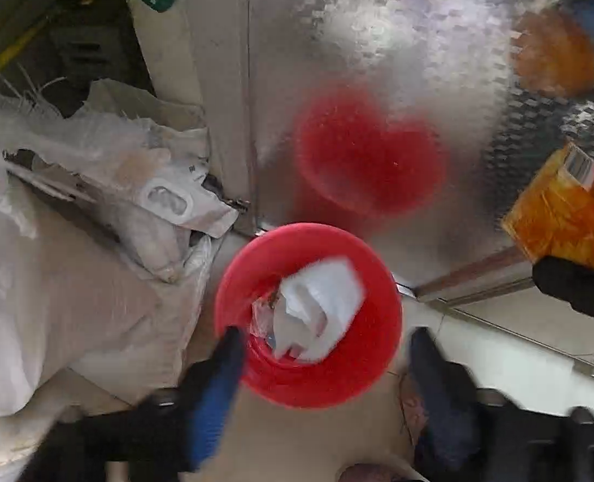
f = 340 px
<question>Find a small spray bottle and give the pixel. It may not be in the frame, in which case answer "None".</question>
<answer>None</answer>
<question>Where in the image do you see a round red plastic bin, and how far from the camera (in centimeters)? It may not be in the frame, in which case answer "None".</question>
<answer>column 373, row 347, 41.5 centimetres</answer>
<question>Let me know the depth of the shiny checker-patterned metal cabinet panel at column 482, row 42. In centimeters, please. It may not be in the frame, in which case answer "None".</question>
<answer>13.2 centimetres from the camera.</answer>
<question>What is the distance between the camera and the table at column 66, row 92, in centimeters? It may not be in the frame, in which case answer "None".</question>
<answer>None</answer>
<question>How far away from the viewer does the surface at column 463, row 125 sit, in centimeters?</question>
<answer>That's 19.5 centimetres.</answer>
